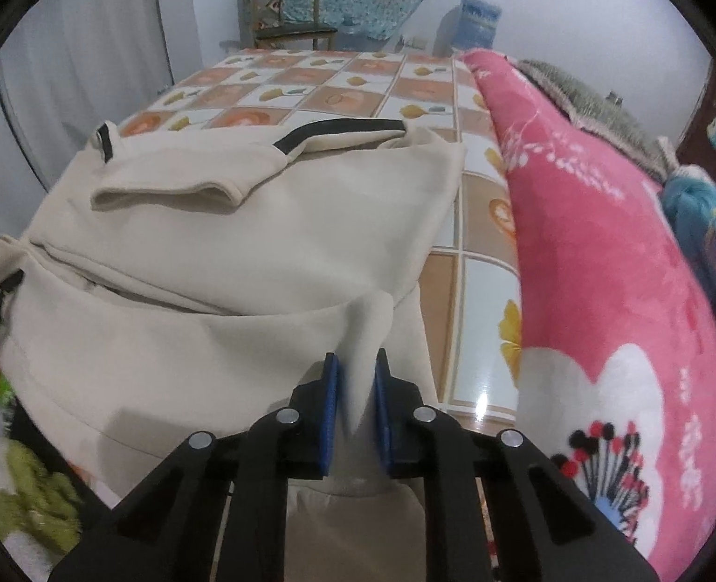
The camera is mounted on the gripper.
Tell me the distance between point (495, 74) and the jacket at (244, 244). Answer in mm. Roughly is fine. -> Best guess: 575 mm.
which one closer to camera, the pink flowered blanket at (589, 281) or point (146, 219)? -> Going with the pink flowered blanket at (589, 281).
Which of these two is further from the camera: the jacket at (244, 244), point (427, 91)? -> Point (427, 91), by depth.
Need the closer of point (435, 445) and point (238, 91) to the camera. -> Point (435, 445) is nearer the lens.
